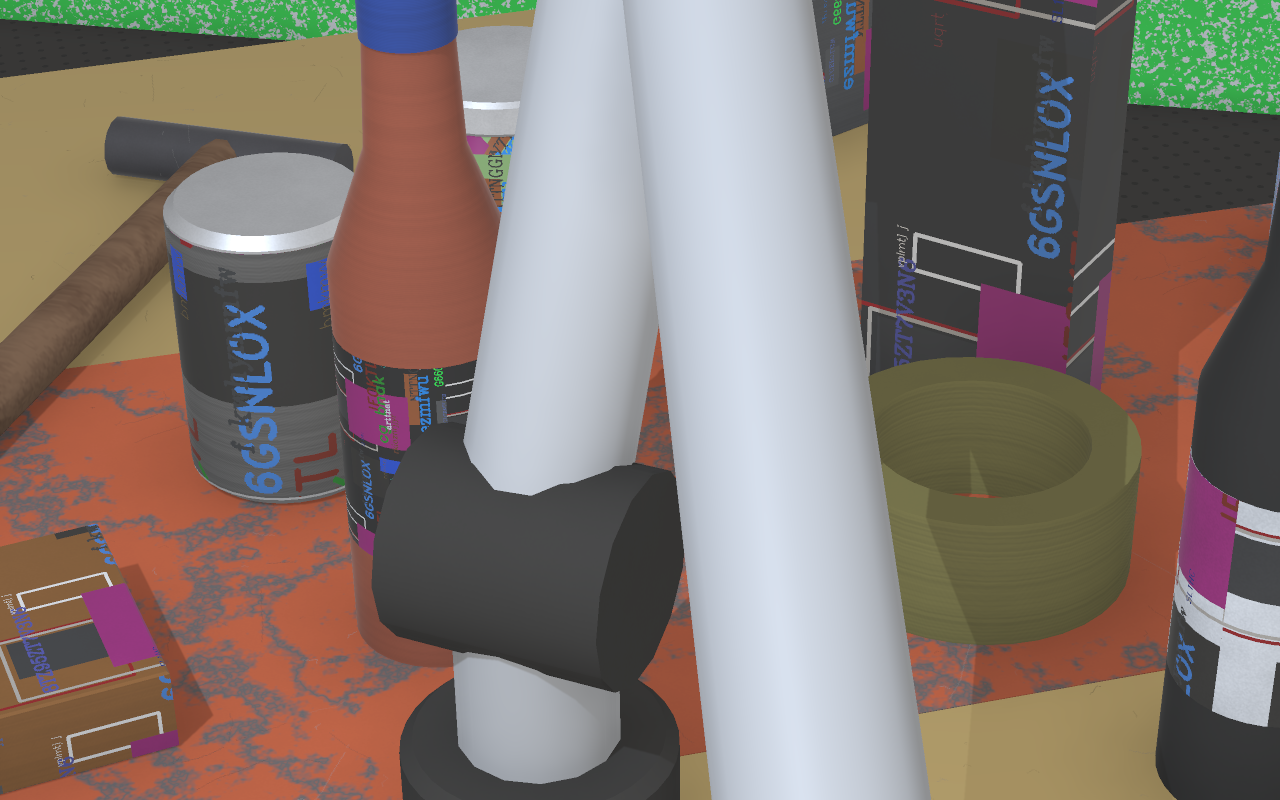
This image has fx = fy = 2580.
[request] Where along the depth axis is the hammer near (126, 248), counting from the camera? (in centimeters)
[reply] 106.3
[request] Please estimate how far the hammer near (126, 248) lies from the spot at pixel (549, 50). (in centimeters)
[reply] 40.4
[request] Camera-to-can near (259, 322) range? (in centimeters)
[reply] 89.8
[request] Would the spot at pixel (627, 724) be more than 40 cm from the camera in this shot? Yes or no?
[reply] yes
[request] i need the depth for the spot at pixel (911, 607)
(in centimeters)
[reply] 86.3
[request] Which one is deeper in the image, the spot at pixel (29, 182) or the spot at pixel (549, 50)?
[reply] spot at pixel (29, 182)
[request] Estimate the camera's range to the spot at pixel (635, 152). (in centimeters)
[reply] 70.3
